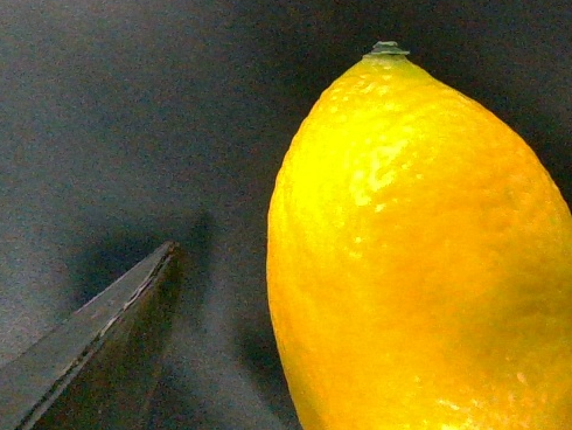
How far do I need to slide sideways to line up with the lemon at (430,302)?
right: 0.7 centimetres
